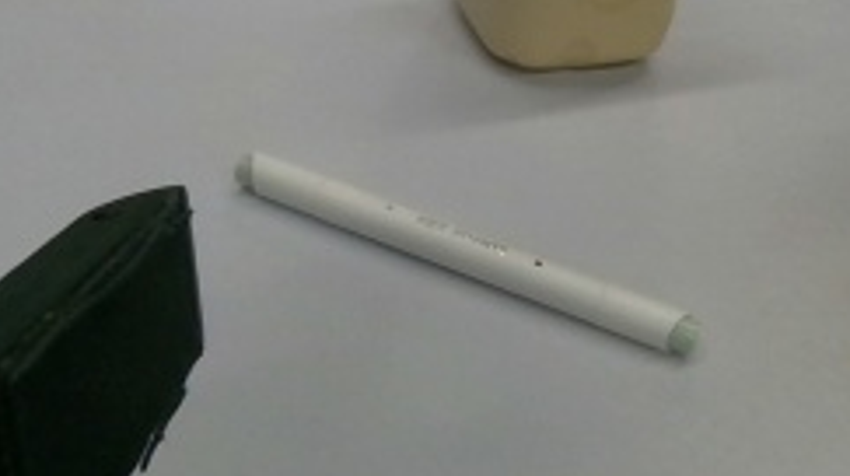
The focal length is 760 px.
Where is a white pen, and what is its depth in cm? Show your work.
Position in the image: (463, 253)
Edge pixels: (239, 165), (694, 339)
Span in pixels = √((694 - 239)² + (339 - 165)²) = 487 px
Actual span ≈ 14.7 cm
Depth = focal length · actual span / span in pixels = 760 · 14.7 / 487 = 22.9 cm
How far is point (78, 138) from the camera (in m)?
0.254
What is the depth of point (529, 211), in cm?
25.3
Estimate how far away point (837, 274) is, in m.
0.247
